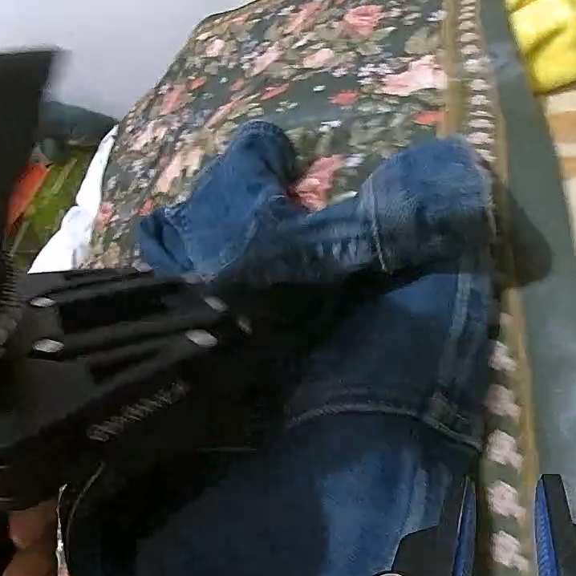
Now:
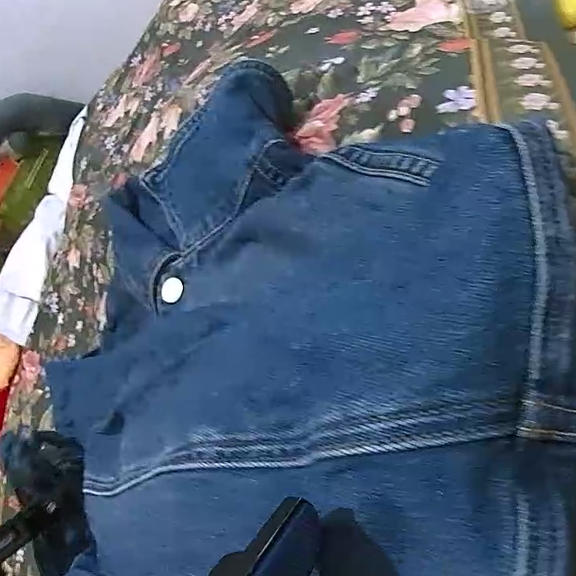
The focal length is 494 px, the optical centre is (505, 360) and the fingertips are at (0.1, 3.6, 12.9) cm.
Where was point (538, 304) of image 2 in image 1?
[452, 335]
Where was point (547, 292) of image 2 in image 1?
[461, 328]
